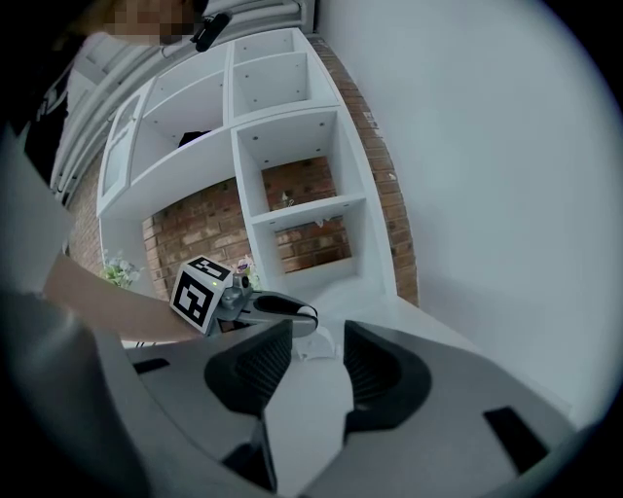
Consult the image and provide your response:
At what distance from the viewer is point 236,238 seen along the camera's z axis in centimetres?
57.9

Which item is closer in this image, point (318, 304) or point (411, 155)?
point (318, 304)

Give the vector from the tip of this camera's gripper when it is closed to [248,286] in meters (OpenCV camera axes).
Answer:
(-0.097, 0.004, 0.111)

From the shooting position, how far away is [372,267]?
0.368 m

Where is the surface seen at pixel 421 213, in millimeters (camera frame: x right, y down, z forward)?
(437, -151, 519)

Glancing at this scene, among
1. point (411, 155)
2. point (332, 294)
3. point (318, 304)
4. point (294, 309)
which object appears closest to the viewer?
point (294, 309)

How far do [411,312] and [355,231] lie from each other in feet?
0.857

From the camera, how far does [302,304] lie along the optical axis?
0.217 m

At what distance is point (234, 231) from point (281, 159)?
1.144ft

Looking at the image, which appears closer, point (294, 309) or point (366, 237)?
point (294, 309)

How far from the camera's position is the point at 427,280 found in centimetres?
55.8

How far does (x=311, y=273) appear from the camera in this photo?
0.531 m

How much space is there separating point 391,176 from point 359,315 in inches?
24.72

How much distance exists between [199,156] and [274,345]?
51.0 cm

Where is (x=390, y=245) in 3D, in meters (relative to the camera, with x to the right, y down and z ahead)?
(0.341, -0.021, 0.615)

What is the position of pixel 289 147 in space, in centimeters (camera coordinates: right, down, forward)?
(-7.8, -32.1, 40.1)

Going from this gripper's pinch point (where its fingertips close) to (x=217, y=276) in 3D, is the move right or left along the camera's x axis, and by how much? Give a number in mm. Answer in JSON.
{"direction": "left", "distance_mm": 118}

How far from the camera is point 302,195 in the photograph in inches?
22.92

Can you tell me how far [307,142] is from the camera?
0.397 m

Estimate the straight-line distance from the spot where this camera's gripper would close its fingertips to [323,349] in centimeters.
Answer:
14.5

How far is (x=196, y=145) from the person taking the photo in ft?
0.896

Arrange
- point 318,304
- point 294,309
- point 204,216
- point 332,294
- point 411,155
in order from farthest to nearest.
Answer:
point 204,216 → point 411,155 → point 332,294 → point 318,304 → point 294,309

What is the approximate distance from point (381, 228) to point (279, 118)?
1.152ft

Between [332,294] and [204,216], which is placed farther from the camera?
[204,216]

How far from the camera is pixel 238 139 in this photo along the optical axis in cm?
28.5

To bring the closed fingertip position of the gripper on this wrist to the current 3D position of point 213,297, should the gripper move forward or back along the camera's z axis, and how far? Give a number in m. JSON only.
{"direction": "forward", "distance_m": 0.040}

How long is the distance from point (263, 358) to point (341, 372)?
0.156 m
